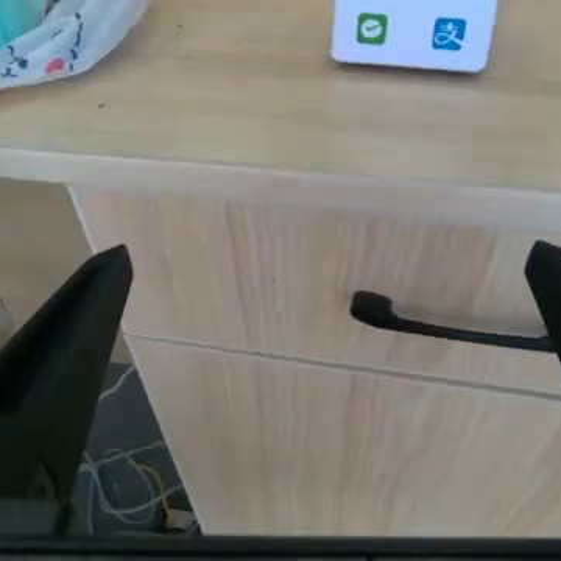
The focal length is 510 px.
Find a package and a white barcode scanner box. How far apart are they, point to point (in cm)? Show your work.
Package: pixel (53, 52), depth ≈ 29.4 cm
White barcode scanner box: pixel (419, 33), depth ≈ 28.8 cm
Difference in the image plane ≈ 21.2 cm
Depth difference = 29.4 - 28.8 = 0.6 cm
Straight-line distance = √(difference in the image plane² + depth difference²) = √(21.2² + 0.6²) = 21.2 cm
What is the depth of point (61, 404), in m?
0.085
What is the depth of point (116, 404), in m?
1.200
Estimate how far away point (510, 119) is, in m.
0.277
